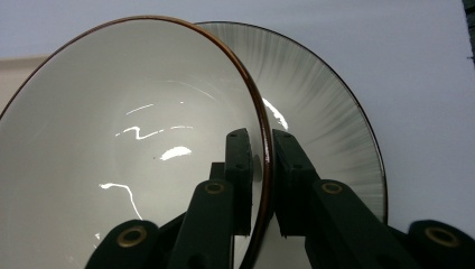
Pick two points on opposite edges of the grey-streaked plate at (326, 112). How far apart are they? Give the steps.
Actual size ≈ 11.3 cm
Opposite edges: (228, 22), (384, 183)
Size in the image = √((384 - 228)² + (183 - 22)²) = 224 px
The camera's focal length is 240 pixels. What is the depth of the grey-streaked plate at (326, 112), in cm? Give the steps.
Depth = focal length × actual size / size in the image = 240 × 11.3 / 224 = 12.1 cm
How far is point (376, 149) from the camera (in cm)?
10.5
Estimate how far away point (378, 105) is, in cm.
12.9
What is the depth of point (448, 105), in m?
0.119
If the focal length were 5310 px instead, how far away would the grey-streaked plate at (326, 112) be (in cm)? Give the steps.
Depth = focal length × actual size / size in the image = 5310 × 11.3 / 224 = 267.9 cm
